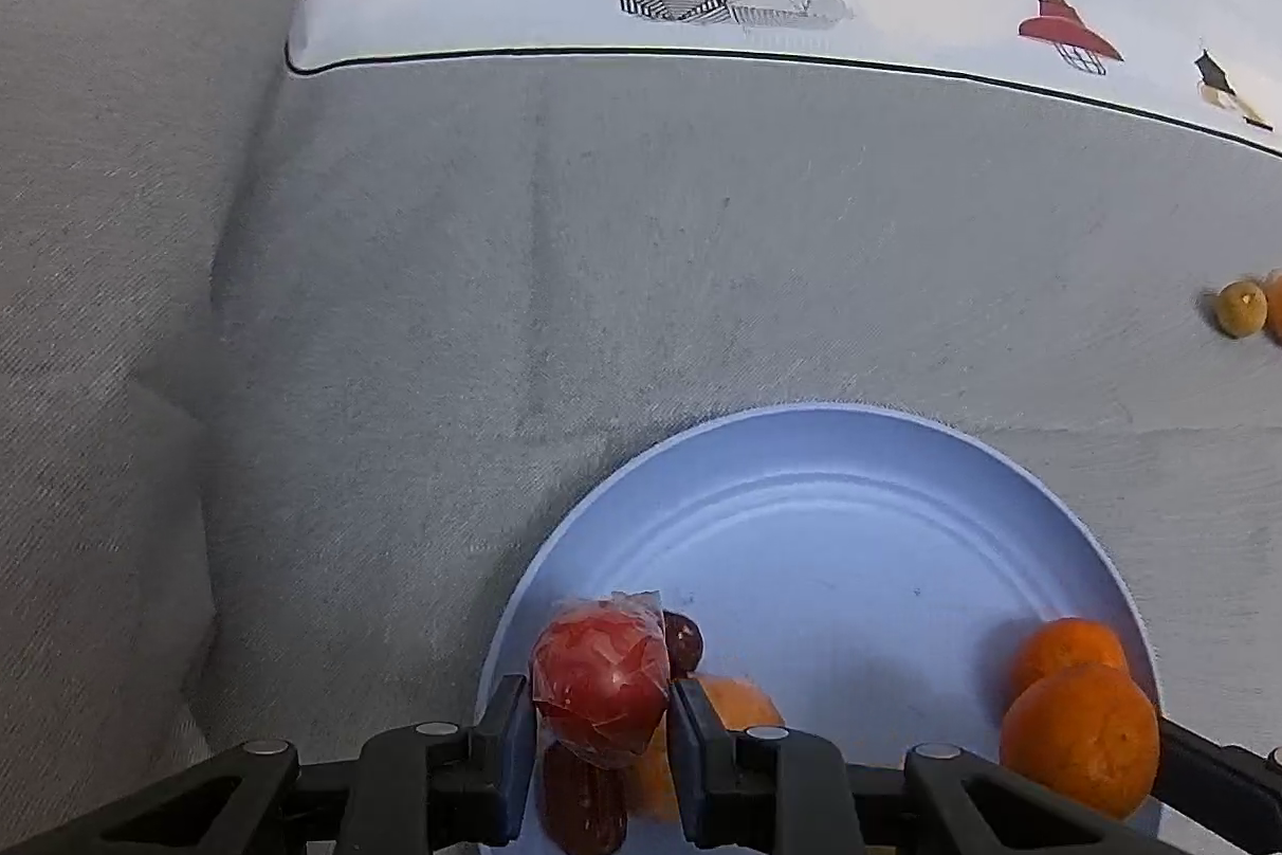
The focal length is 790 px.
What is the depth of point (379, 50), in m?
0.319
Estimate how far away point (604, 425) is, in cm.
24.6
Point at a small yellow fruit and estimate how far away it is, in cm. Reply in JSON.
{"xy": [1242, 306], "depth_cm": 26.1}
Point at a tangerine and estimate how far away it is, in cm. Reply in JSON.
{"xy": [1083, 731], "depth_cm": 13.6}
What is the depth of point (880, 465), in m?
0.224
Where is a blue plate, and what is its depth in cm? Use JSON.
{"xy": [860, 559], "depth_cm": 22.1}
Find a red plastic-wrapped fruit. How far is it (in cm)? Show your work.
Position in the image: (602, 659)
Edges: (588, 601), (616, 767)
Apparent size = sqrt((616 - 588)^2 + (767 - 601)^2) = 168 px
Real size ≈ 3.2 cm
Depth = focal length * real size / apparent size = 790 * 3.2 / 168 = 15.0 cm
